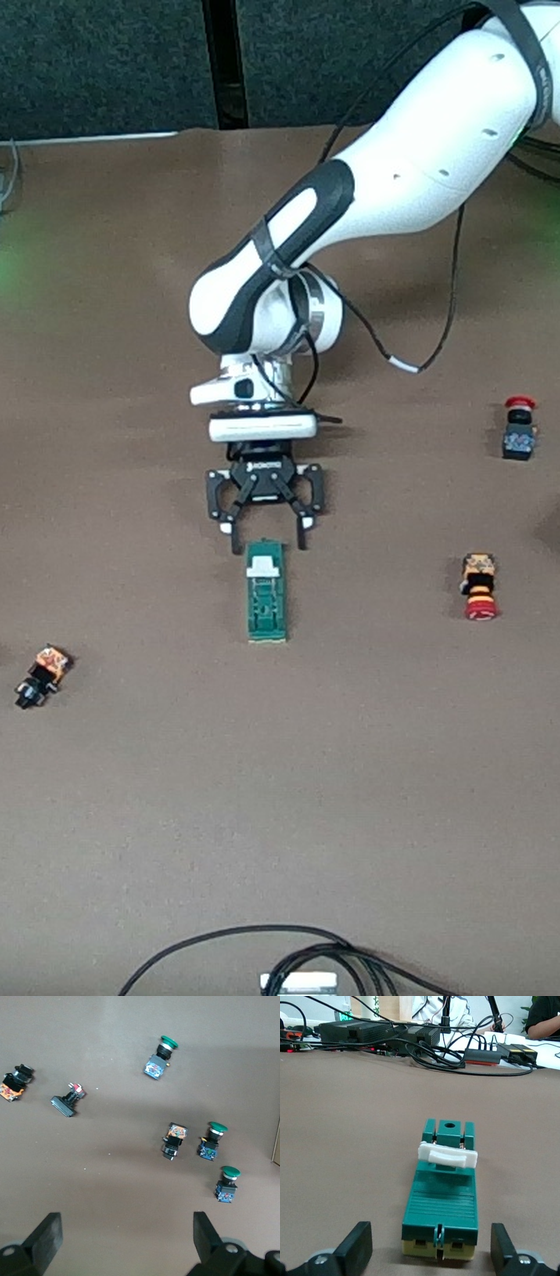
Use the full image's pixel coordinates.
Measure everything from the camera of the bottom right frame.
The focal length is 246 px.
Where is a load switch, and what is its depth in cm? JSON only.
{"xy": [440, 1211], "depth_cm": 14.5}
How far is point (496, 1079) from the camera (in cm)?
50.0
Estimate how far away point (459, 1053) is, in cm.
61.8
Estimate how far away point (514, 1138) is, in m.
0.290
